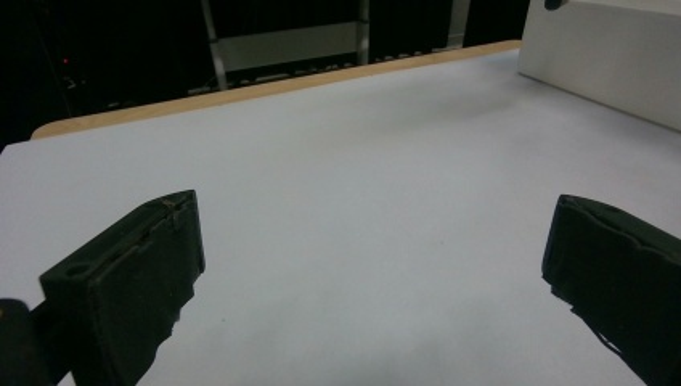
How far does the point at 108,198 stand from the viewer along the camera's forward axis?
0.26m

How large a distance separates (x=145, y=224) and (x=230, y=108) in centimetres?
33.6

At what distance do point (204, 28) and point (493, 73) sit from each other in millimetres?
1401

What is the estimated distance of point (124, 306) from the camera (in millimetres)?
62

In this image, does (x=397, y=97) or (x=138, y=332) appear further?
(x=397, y=97)

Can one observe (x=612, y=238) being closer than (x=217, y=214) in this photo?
Yes

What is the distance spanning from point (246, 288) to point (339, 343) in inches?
2.36

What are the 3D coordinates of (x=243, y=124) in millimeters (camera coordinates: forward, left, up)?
(351, 96, 69)

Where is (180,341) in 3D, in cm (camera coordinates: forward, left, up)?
(16.5, 7.6, -7.1)

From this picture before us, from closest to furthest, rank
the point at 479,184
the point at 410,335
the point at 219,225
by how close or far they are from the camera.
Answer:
the point at 410,335
the point at 219,225
the point at 479,184

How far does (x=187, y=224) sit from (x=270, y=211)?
161 mm

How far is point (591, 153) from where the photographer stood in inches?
11.87

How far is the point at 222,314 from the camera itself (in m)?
0.18

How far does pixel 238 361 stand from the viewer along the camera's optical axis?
15.9 centimetres

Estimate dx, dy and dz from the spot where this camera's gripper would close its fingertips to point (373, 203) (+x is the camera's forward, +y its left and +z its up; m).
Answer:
(0.137, -0.014, -0.001)

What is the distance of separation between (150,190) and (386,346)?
0.675 feet

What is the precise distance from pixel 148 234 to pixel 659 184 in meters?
0.35

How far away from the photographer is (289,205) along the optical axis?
0.25m

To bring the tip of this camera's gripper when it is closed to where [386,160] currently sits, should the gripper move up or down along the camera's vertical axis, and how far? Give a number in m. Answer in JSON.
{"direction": "up", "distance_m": 0.034}

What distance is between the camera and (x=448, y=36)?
2.47 metres

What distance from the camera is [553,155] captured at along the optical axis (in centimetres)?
29.9

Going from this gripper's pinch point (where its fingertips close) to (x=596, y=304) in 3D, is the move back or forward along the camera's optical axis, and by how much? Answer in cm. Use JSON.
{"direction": "back", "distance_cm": 3.8}

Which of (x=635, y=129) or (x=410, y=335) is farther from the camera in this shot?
(x=635, y=129)

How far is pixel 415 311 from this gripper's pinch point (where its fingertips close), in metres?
0.09

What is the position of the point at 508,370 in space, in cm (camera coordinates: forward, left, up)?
(15.4, -7.6, -8.0)

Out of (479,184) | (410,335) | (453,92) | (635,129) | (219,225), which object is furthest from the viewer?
(453,92)

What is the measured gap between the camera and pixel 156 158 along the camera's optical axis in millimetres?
300
